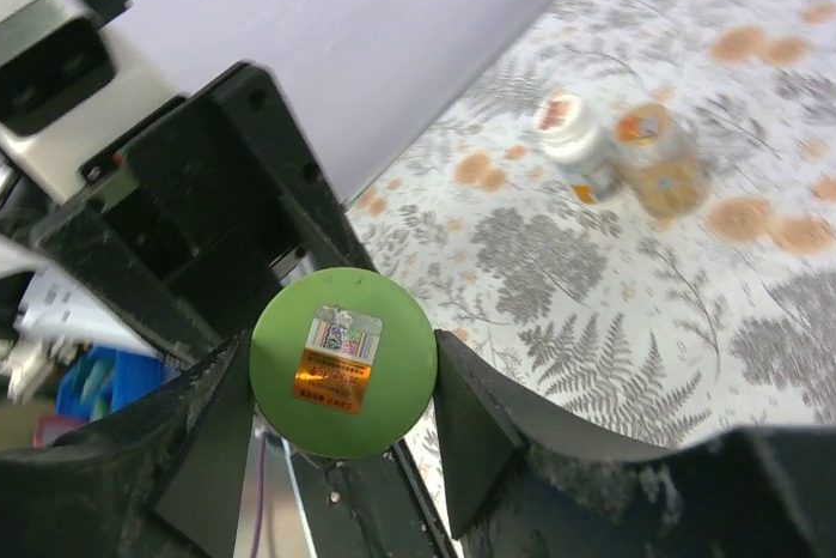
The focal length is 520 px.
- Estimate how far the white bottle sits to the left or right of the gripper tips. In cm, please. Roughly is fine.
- right: 17 centimetres
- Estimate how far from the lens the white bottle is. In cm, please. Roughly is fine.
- 41 centimetres
